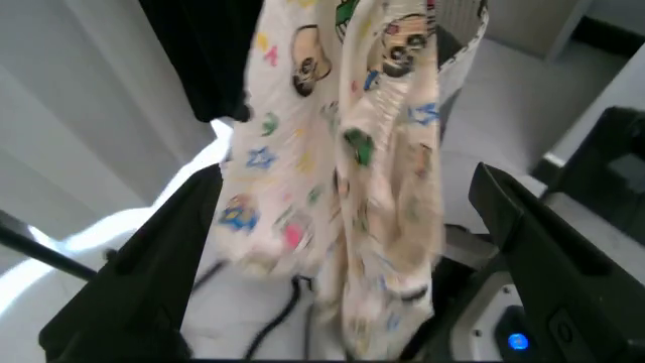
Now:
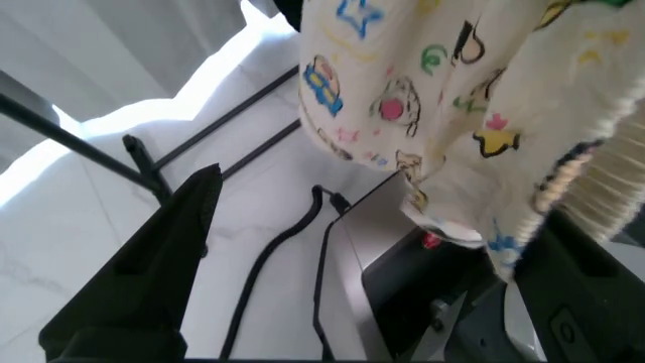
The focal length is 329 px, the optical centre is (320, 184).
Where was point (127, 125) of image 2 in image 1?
[106, 237]
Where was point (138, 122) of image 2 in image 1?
[117, 233]
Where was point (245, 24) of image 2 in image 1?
[216, 137]
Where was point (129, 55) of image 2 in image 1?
[111, 175]
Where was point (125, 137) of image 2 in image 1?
[106, 250]
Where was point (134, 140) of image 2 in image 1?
[114, 252]
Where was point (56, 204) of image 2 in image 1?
[28, 328]
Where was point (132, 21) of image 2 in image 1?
[116, 146]
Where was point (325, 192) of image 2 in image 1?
[303, 279]
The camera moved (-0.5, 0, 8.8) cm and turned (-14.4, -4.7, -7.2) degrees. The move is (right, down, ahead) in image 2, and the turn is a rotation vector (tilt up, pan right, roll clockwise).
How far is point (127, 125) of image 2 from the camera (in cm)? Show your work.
In image 1: (106, 237)
Lens distortion: small
With the camera's turn undone = (106, 237) rotated by (14.4, 4.7, 7.2) degrees = (143, 129)
Shift in x = 143 - 127 = 16 px
Pixels from centre = 143 - 320 = -177 px
Depth = (focal length * move right - pixels from centre * move ahead) / shift = (329 * (-0.5) - (-177) * 8.8) / 16 = (-164.5 - (-1557.6)) / 16 = 1393.1 / 16 = 87.1 cm
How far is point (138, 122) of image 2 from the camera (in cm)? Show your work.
In image 1: (117, 233)
Lens distortion: small
With the camera's turn undone = (117, 233) rotated by (14.4, 4.7, 7.2) degrees = (153, 127)
Shift in x = 153 - 138 = 15 px
Pixels from centre = 153 - 320 = -167 px
Depth = (focal length * move right - pixels from centre * move ahead) / shift = (329 * (-0.5) - (-167) * 8.8) / 15 = (-164.5 - (-1469.6)) / 15 = 1305.1 / 15 = 87.0 cm
